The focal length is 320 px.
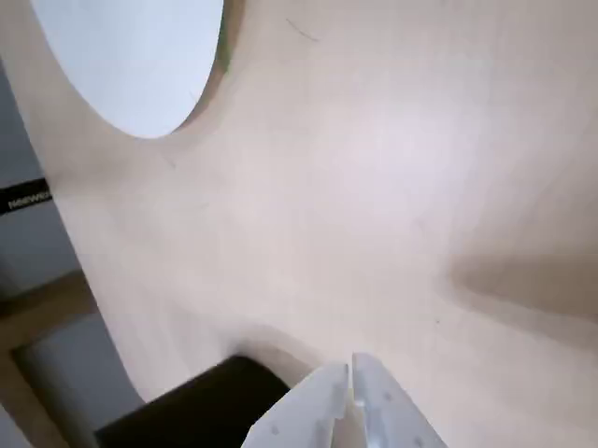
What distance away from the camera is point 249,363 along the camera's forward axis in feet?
0.494

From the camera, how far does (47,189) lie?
0.233 m

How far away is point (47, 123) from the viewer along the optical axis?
186 millimetres
